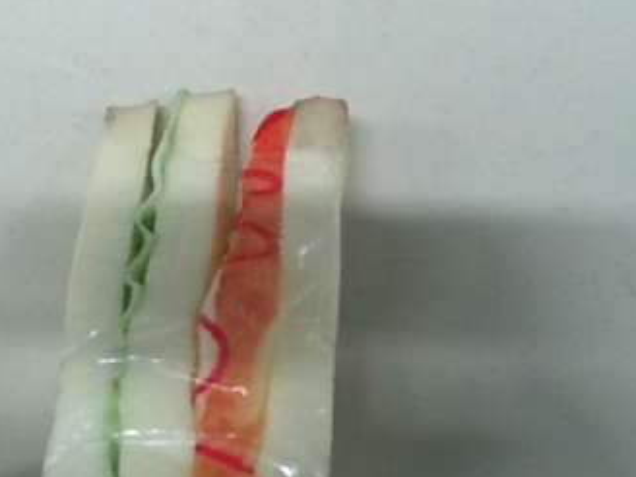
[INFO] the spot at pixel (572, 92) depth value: 7 inches
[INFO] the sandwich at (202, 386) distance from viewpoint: 5 inches
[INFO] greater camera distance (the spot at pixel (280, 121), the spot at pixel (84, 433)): the spot at pixel (280, 121)
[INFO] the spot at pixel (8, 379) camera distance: 7 inches
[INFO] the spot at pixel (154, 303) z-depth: 5 inches
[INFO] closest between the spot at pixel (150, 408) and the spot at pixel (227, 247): the spot at pixel (150, 408)
